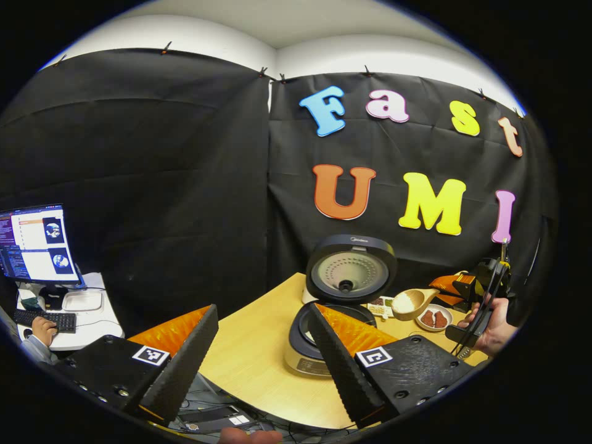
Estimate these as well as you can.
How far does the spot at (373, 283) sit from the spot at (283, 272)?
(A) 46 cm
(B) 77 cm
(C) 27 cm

B

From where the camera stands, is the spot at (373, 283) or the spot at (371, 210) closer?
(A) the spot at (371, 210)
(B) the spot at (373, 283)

B

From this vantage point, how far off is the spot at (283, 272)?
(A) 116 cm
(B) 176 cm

A

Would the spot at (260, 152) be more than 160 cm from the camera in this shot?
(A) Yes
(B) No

B

